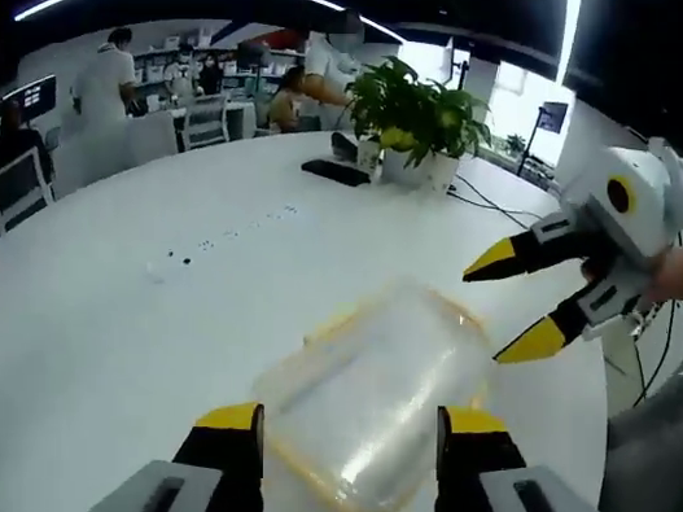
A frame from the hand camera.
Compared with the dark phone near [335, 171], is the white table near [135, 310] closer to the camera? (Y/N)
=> Y.
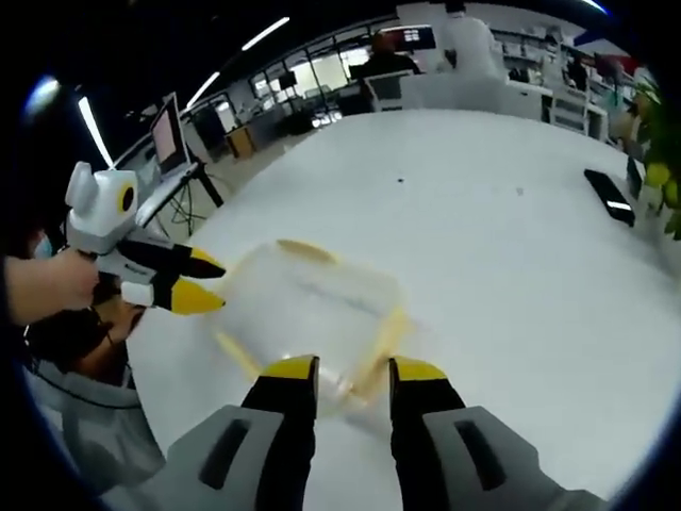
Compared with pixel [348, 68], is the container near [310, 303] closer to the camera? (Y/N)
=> Y.
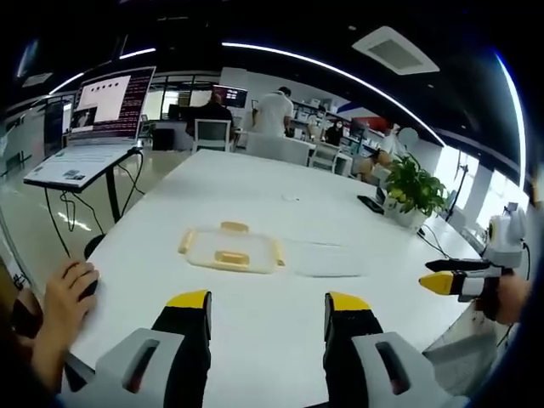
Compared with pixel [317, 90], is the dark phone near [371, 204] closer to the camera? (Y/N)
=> Y.
